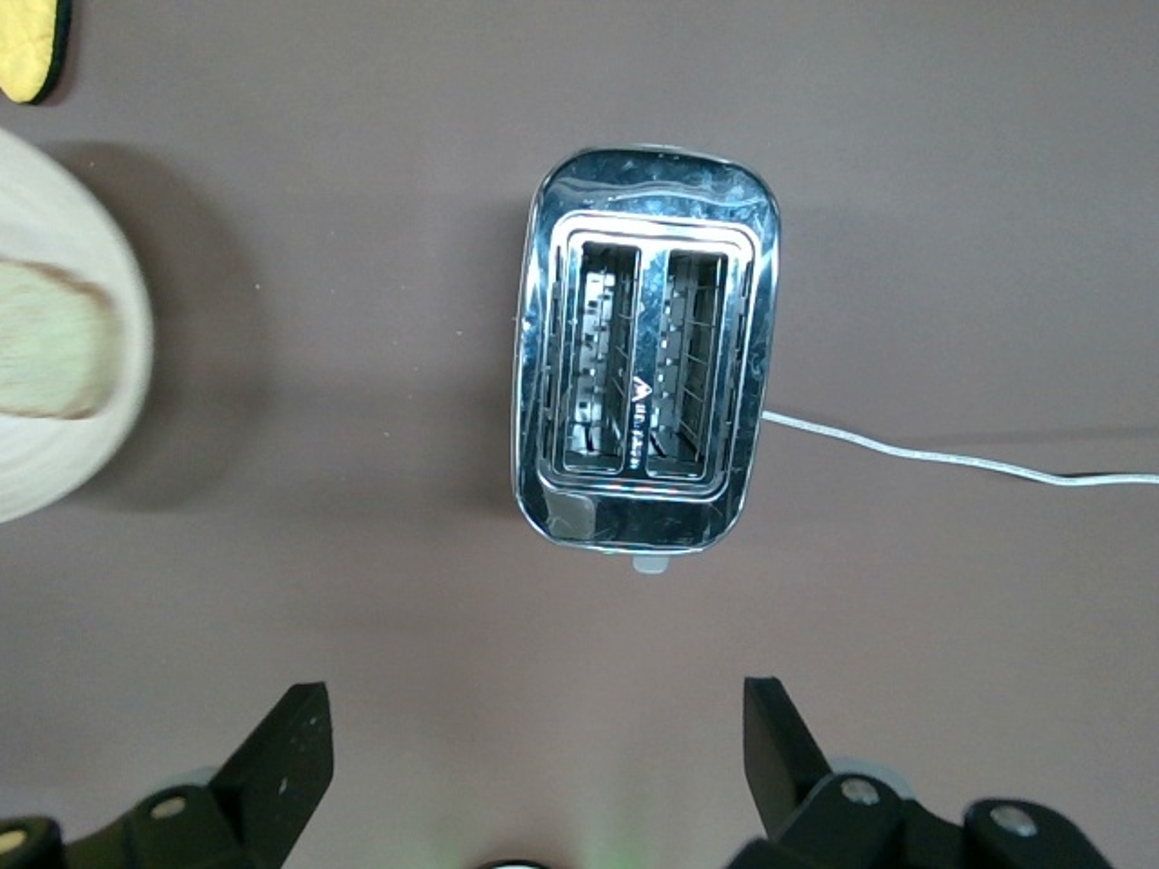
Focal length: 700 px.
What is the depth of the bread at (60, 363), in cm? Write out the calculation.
Real size ≈ 12.1 cm
Edges: (60, 270), (60, 417)
Apparent size = 417 − 270 = 147 px
Distance = focal length × real size ÷ apparent size = 700 × 12.1 ÷ 147 = 57.6 cm
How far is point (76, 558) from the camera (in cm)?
63.1
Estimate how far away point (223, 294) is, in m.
0.586
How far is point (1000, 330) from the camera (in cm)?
60.4
